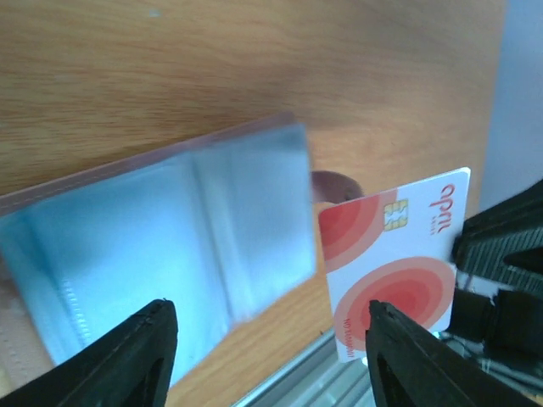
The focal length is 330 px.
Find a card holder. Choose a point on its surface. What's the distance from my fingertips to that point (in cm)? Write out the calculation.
Where the fingertips would meet: at (271, 318), depth ~ 9.5 cm
Card holder: at (198, 222), depth ~ 14.3 cm
Forward = object depth - fingertip depth = 14.3 - 9.5 = 4.8 cm
Right of the fingertips ~ -3.1 cm
Down from the fingertips ~ -2.5 cm
Total distance = sqrt(forward**2 + right**2 + down**2) = sqrt(4.8**2 + (-3.1)**2 + (-2.5)**2) = 6.2 cm
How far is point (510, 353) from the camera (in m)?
0.355
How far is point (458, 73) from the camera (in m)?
0.411
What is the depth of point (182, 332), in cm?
14.4
